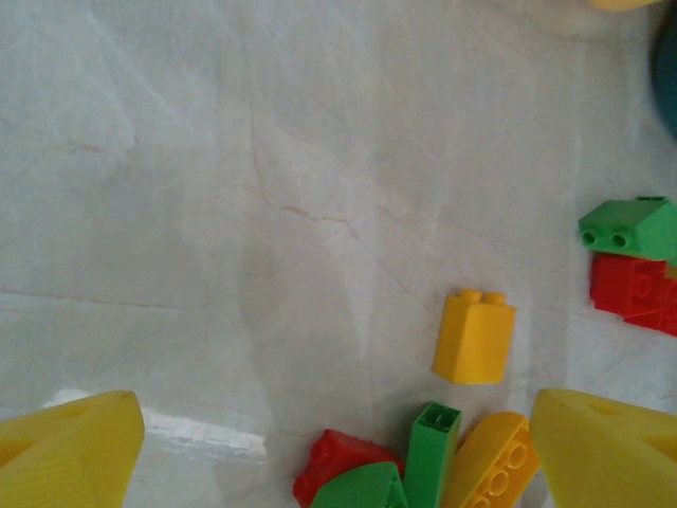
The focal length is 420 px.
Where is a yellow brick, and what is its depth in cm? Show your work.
Location: (474, 337)
Endpoints: (466, 384), (483, 292)
Size in pixels = sqrt((483 - 466)^2 + (384 - 292)^2) = 94 px
Physical size ≈ 4.5 cm
Distance from the camera = focal length * physical size / size in pixels = 420 * 4.5 / 94 = 20.1 cm
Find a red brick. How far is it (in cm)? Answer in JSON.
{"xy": [339, 466], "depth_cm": 16.7}
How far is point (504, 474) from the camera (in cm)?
20.1
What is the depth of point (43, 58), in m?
0.123
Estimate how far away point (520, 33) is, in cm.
19.8
